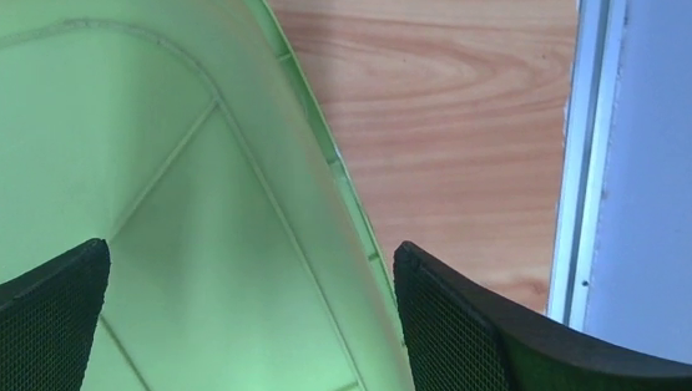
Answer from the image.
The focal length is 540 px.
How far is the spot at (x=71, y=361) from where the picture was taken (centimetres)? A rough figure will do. 12 centimetres
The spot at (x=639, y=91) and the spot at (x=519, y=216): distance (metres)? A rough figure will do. 0.10 metres
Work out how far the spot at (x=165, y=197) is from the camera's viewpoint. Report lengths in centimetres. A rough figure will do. 14 centimetres
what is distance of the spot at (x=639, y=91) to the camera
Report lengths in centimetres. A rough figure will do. 31 centimetres
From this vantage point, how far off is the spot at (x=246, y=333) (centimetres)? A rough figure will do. 16 centimetres
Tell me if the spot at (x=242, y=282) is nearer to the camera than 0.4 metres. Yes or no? yes
